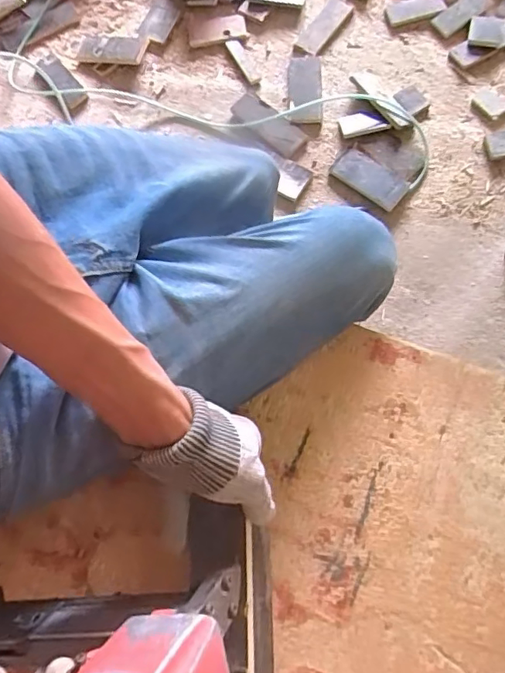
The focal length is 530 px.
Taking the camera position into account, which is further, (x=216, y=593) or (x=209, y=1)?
(x=209, y=1)

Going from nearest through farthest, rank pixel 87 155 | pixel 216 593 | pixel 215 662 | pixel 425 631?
pixel 215 662
pixel 216 593
pixel 425 631
pixel 87 155

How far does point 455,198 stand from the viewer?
1.25 m

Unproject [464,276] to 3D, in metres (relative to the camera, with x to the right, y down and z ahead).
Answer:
(0.488, -0.139, 1.198)

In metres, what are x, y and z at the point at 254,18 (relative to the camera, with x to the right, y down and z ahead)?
(0.005, -0.876, 1.394)

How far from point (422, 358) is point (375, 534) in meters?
0.16

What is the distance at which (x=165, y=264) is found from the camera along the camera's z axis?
0.48 meters

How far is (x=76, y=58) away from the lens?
145.9 centimetres

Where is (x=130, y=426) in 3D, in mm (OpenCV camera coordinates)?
(-80, 58, 363)

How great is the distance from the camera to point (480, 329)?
118.7 cm

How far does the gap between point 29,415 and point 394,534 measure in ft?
1.04

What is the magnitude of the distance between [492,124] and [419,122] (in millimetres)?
187

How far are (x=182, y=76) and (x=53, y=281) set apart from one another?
4.199ft

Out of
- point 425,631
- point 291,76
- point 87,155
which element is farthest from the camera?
point 291,76

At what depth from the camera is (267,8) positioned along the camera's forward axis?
139.6cm

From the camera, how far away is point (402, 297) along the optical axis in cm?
119.4

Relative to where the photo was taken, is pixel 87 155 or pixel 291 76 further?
pixel 291 76

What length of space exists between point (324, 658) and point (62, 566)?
0.24m

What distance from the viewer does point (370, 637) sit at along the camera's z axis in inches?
18.16

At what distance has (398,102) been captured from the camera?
129.3 centimetres

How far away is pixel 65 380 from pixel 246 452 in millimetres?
135

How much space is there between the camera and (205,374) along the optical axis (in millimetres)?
439

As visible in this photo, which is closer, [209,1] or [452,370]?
[452,370]
